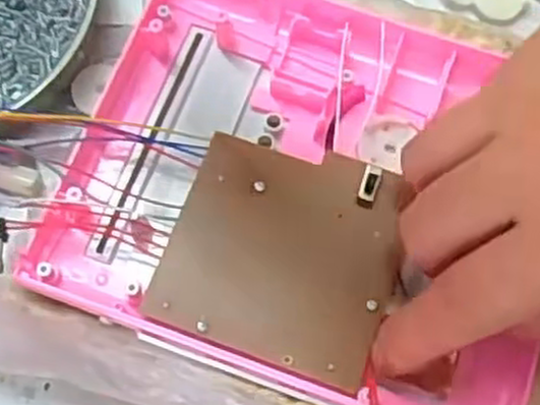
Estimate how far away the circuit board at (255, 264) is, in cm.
26.1
